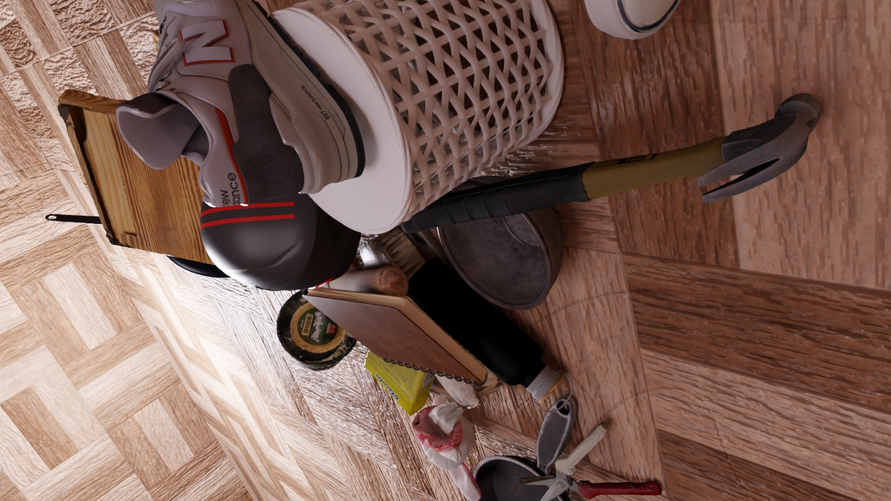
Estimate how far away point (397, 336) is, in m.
0.782
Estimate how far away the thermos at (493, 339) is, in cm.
76.7
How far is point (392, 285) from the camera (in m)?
0.833
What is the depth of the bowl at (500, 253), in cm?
64.2
